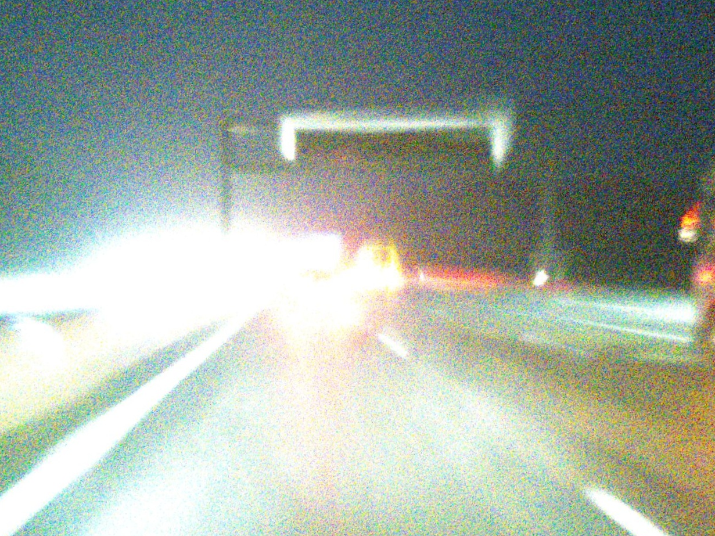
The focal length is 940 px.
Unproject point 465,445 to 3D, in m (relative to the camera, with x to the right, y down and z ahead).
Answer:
(0.94, 1.47, 8.21)

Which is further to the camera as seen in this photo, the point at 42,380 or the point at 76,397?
the point at 76,397

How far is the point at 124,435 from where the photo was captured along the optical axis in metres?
8.65

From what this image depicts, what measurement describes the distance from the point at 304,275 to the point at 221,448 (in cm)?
2223

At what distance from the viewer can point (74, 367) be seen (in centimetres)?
1182

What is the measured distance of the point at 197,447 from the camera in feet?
26.5

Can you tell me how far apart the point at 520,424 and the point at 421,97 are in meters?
46.1

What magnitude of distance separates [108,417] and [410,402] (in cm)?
354

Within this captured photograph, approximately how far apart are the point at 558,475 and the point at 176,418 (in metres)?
4.26

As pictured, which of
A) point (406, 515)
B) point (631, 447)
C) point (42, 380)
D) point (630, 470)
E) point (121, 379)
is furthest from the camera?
point (121, 379)

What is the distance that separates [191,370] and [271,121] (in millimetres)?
40884

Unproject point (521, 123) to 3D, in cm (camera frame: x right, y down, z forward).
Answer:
(946, -793, 5451)

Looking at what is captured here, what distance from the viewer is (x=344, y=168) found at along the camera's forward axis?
54840 millimetres

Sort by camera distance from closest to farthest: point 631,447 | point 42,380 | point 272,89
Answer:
point 631,447 < point 42,380 < point 272,89

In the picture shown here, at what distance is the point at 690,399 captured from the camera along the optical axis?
11.6m

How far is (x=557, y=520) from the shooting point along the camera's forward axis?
5.94 m

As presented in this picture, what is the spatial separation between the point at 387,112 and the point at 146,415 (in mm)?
45726

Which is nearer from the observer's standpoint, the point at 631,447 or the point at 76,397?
the point at 631,447

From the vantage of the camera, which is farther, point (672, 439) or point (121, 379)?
point (121, 379)

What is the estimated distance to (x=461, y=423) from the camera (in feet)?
30.9

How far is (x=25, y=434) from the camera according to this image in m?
8.38

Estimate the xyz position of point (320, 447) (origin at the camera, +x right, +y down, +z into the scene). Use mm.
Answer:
(-321, 1483, 8138)

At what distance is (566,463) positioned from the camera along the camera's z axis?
7.63 meters
